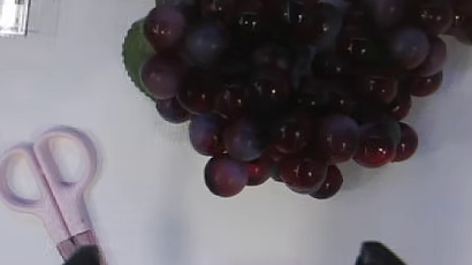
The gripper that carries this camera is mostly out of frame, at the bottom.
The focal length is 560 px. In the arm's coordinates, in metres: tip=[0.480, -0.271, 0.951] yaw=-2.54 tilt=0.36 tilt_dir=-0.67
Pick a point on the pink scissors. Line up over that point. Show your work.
Pink scissors: at (56, 198)
Where the gripper would land: (248, 181)
Error right in the image: about -0.099 m
Error up in the image: about -0.017 m
Image right, in the arm's axes = (cos(yaw), sin(yaw)) = (cos(-2.54), sin(-2.54)) = (-0.824, -0.566)
Image up, in the arm's axes = (-sin(yaw), cos(yaw)) = (0.566, -0.824)
Move = error right * image right + error up * image up = -0.099 * (-0.824, -0.566) + (-0.017) * (0.566, -0.824) = (0.072, 0.070) m
New position = tip + move = (0.480, -0.271) + (0.072, 0.070) = (0.552, -0.201) m
Length of the move = sqrt(0.072^2 + 0.070^2) = 0.100 m
Lined up before the move (within 0.02 m)? 0.100 >= 0.02, so no
